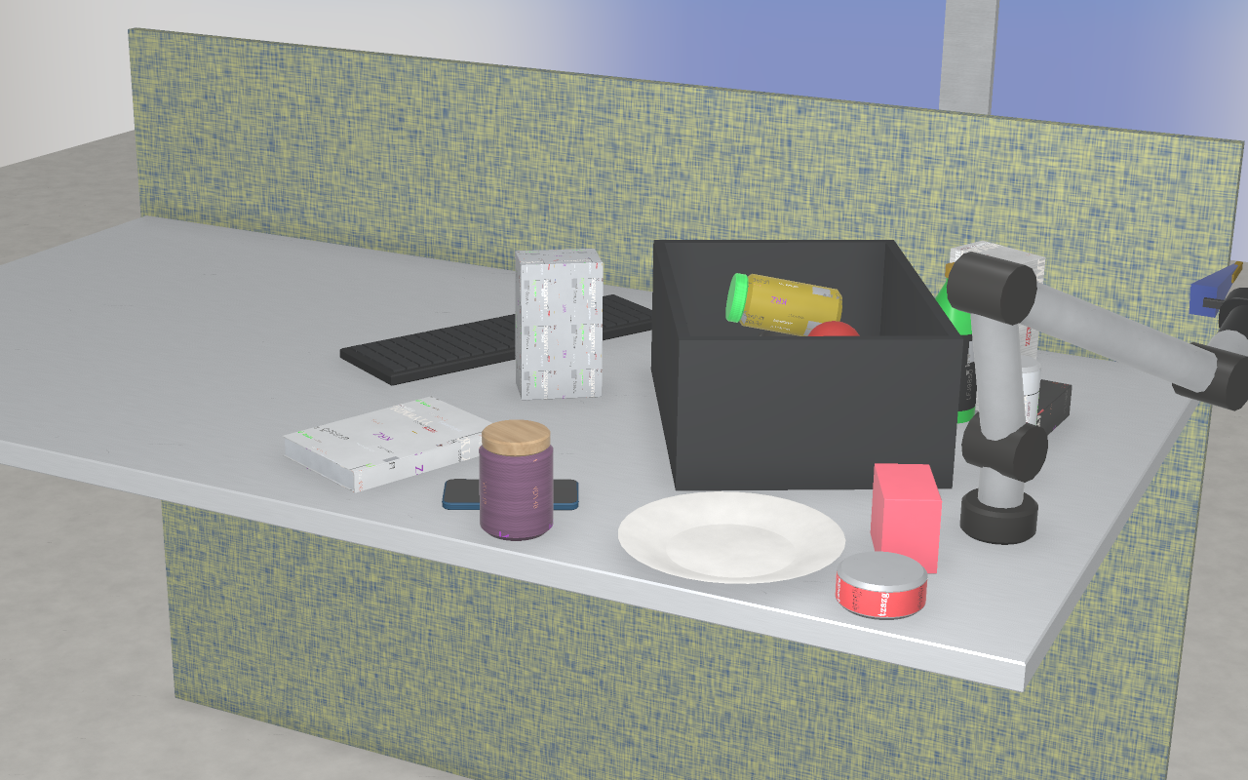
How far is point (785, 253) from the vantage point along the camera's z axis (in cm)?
241.1

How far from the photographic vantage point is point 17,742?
330.3cm

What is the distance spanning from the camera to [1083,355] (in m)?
2.539

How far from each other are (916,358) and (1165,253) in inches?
22.20

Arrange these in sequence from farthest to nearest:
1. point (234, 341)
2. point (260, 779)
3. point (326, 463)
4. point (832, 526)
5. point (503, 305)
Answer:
point (260, 779) > point (503, 305) > point (234, 341) > point (326, 463) > point (832, 526)

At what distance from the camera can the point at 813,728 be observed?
2.892 metres

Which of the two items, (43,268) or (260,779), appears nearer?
(43,268)

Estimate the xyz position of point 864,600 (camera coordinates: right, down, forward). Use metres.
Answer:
(0.222, 0.194, 1.797)

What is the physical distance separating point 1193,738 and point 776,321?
1522mm

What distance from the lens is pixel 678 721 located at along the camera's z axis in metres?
2.996

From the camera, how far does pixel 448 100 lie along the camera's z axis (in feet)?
9.334

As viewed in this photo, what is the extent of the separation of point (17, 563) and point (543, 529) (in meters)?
2.337

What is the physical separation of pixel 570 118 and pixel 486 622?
0.840 m

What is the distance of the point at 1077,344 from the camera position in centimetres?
194.3

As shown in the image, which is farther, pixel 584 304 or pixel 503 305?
pixel 503 305

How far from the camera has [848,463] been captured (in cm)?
209.0

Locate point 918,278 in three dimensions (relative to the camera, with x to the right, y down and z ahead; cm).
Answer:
(34.3, -13.0, 226.4)
